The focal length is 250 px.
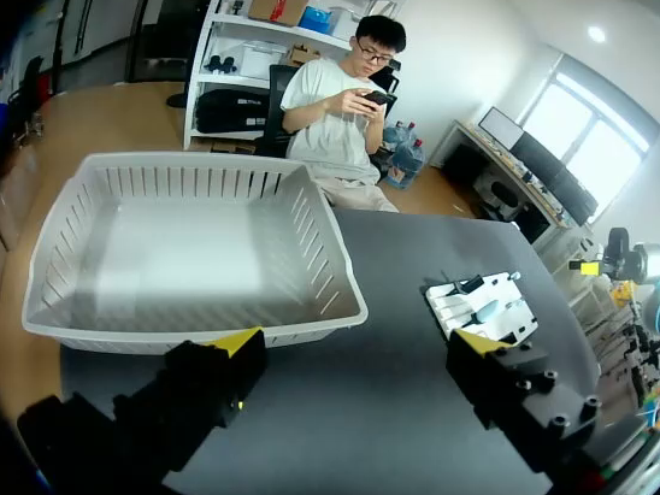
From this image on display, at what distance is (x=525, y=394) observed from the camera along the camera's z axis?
0.048m

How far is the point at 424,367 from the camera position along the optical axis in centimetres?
28.2

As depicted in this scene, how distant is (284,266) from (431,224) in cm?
34.9

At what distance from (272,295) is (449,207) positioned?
8.046ft

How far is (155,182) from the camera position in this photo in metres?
0.284

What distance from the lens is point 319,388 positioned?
0.755 ft

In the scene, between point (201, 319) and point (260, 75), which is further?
point (260, 75)

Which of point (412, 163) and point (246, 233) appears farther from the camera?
point (412, 163)

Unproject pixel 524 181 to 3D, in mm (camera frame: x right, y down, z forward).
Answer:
(1803, -615, 1796)

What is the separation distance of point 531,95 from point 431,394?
3.502 metres

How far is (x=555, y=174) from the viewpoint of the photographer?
167.6cm

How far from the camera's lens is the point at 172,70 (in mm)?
1872

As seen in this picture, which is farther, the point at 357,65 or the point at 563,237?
the point at 563,237

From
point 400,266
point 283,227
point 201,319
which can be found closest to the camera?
point 201,319

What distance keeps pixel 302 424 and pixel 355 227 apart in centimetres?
31.2

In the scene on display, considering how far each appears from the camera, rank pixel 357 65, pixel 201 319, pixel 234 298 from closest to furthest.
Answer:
pixel 201 319, pixel 234 298, pixel 357 65

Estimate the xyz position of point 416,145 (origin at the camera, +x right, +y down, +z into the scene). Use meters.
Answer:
(0.723, -0.877, 1.951)

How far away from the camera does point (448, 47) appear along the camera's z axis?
65.23 inches

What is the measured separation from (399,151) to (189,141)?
1711 mm

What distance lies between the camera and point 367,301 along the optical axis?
0.327 m

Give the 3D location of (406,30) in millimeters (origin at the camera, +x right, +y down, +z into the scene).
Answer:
(604, -1878, 1516)

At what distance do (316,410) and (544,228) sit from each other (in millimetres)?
2427

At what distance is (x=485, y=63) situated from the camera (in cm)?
180.1
